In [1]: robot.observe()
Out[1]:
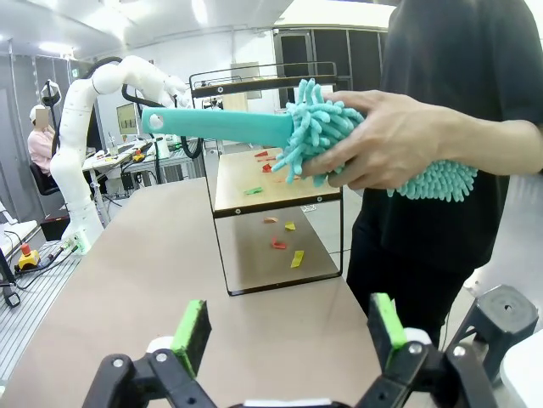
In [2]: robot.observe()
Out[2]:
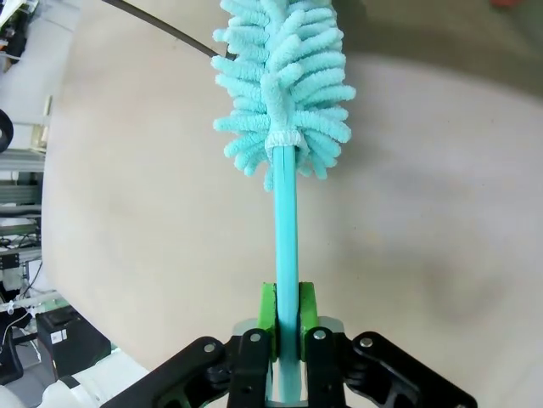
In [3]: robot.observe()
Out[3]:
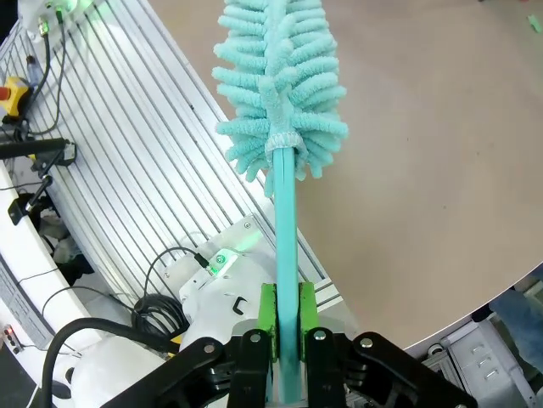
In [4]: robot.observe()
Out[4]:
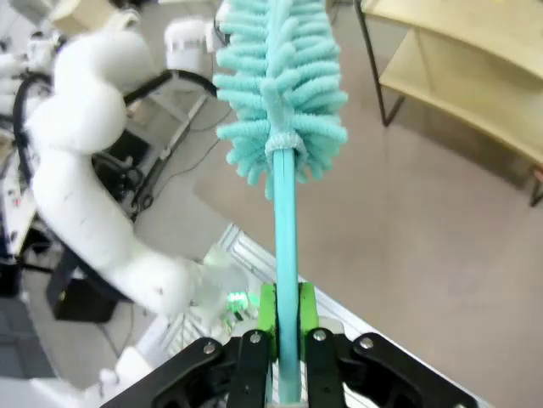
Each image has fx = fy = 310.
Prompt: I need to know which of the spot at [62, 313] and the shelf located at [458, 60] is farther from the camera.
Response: the spot at [62, 313]

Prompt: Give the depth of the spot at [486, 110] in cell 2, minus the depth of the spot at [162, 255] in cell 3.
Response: -43.4cm

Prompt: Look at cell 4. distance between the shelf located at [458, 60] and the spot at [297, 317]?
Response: 60.8cm

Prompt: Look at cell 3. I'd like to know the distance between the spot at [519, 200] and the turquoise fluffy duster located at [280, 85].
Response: 38.6cm

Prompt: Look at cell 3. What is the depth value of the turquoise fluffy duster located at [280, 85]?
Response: 13.0cm

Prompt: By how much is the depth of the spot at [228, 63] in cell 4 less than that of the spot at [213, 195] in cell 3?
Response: 41.5cm

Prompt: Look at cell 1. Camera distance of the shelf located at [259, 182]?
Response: 57.6cm

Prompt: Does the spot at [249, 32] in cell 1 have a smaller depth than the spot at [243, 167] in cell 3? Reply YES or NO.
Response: NO

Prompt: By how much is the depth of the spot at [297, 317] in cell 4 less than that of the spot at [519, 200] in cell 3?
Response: 18.6cm

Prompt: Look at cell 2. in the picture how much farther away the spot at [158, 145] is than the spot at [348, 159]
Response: 11.5cm

